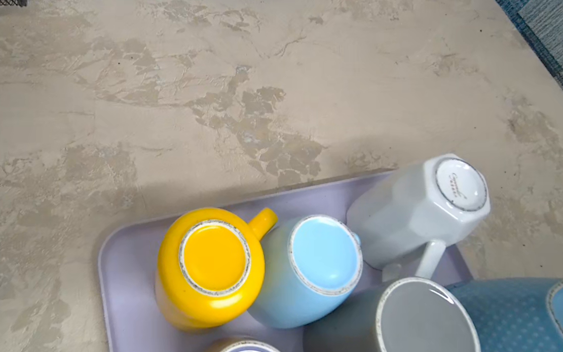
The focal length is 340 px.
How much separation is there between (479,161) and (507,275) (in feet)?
0.47

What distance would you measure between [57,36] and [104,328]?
337mm

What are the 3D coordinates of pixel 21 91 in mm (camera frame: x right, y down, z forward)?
(-292, -91, 342)

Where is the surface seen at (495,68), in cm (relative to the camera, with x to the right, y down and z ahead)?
(32.2, -15.1, 63.2)

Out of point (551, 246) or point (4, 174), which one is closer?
point (4, 174)

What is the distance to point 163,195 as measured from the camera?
34.4 cm

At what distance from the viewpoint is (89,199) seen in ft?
1.03

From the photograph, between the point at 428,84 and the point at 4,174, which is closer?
the point at 4,174

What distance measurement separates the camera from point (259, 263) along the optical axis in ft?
0.80

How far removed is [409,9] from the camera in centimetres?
63.9

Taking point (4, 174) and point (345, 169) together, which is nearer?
point (4, 174)

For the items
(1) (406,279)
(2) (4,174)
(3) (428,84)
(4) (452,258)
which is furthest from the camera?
(3) (428,84)

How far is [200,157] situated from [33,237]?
187 millimetres

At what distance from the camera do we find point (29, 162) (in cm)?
30.9

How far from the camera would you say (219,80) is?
1.447ft

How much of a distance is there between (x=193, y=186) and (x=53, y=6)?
298 mm

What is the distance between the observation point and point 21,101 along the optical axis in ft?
1.10

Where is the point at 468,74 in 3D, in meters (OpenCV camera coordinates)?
(0.273, -0.139, 0.605)

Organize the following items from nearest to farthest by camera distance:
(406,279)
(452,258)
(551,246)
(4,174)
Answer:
(406,279) < (4,174) < (452,258) < (551,246)

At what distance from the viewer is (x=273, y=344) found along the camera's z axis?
1.025 feet

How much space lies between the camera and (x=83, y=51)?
1.288ft

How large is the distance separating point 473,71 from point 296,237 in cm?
48.6

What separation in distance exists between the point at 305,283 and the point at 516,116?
19.37 inches
